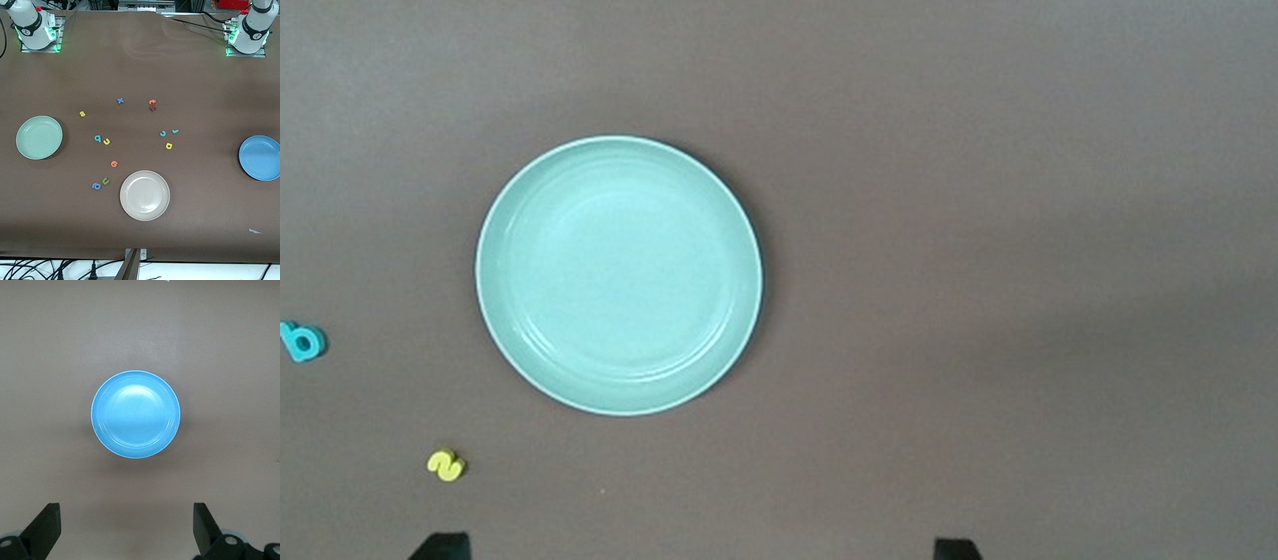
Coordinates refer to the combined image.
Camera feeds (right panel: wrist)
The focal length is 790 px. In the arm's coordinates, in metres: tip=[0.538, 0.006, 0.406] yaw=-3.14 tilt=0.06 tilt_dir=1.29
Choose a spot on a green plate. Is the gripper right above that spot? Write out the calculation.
Green plate: at (620, 274)
Going straight down, the gripper lands at: (750, 259)
Gap right in the picture ≈ -0.094 m
Gap up in the picture ≈ -0.013 m
Picture right, in the arm's axes = (cos(yaw), sin(yaw)) = (cos(-3.14), sin(-3.14)) = (-1.000, -0.002)
Picture up, in the arm's axes = (-sin(yaw), cos(yaw)) = (0.002, -1.000)
Move = gap right × picture right + gap up × picture up = -0.094 × (-1.000, -0.002) + (-0.013) × (0.002, -1.000) = (0.094, 0.013) m
Goal = tip + move = (0.538, 0.006) + (0.094, 0.013) = (0.632, 0.019) m
Length of the move = √(0.094² + 0.013²) = 0.095 m
Lined up (within 0.02 m)? 0.095 ≥ 0.02, so no
